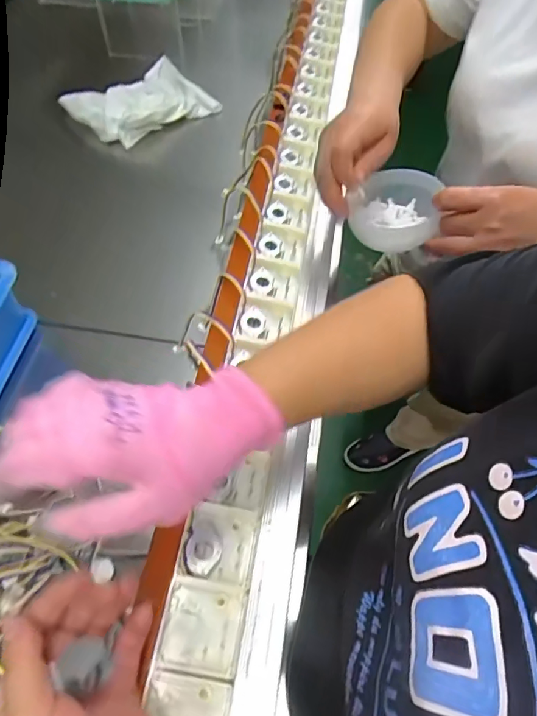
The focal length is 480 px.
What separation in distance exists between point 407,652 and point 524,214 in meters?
0.355

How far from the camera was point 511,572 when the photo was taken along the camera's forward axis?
19.5cm

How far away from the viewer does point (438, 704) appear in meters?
0.194

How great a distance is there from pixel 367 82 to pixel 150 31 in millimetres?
692

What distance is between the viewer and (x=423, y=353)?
0.325m

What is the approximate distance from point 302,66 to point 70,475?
677mm

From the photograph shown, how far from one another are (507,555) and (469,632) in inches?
1.38

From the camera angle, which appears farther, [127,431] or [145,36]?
[145,36]

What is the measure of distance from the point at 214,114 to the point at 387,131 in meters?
0.530

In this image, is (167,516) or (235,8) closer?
(167,516)

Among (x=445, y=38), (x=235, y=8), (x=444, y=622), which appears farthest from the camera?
(x=235, y=8)

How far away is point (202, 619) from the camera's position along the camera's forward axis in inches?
12.75

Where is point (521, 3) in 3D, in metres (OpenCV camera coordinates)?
(0.248, -0.348, 0.470)

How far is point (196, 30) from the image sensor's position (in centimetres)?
102.7

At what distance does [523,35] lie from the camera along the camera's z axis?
0.473 meters

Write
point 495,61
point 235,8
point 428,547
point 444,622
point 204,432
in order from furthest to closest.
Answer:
point 235,8 > point 495,61 > point 204,432 > point 428,547 > point 444,622

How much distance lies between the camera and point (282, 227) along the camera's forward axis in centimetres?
51.0

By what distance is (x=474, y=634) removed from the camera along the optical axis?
19.6cm

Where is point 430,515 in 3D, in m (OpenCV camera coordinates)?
(0.080, 0.078, 0.236)

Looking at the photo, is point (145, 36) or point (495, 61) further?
point (145, 36)

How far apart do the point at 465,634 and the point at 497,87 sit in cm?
51.5

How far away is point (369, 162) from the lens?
441 millimetres

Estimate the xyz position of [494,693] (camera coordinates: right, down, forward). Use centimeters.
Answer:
(8.6, 12.7, 18.2)
